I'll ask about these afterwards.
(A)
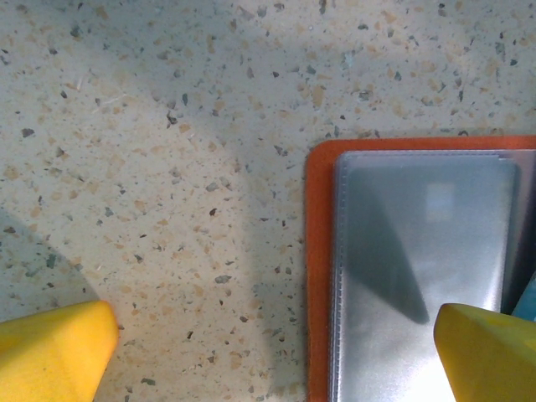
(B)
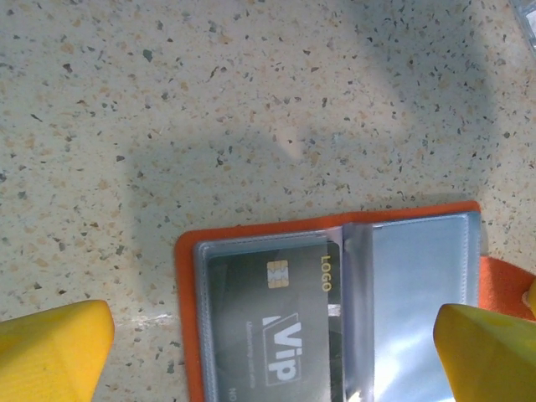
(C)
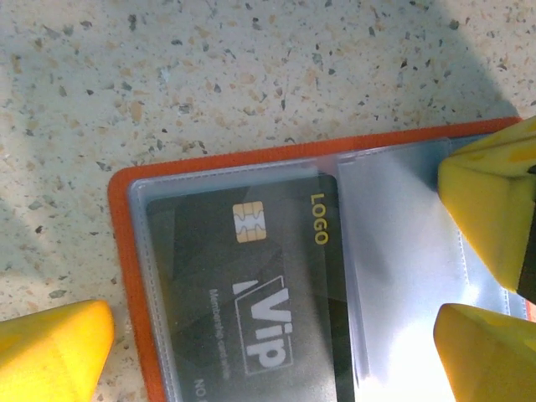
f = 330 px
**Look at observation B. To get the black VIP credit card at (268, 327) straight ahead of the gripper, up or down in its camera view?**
In the camera picture, the jaws need to travel toward the black VIP credit card at (268, 327) by going down.

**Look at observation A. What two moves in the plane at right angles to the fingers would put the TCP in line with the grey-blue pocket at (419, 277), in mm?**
Before approaching the grey-blue pocket at (419, 277), the arm must first move 46 mm to the right and 5 mm up.

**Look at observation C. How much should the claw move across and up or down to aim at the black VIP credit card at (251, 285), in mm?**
The end effector points straight at the black VIP credit card at (251, 285) after shifting 7 mm to the left and 2 mm up.

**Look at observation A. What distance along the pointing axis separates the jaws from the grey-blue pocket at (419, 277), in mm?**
Along the tool axis, the grey-blue pocket at (419, 277) sits beyond the tool tip by 14 mm.

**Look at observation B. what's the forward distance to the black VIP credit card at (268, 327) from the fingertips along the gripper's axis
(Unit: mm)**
The along-axis distance from the fingertips to the black VIP credit card at (268, 327) works out to 28 mm.

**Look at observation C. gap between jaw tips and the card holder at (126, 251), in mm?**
The distance separating the card holder at (126, 251) from the fingertips is 48 mm.

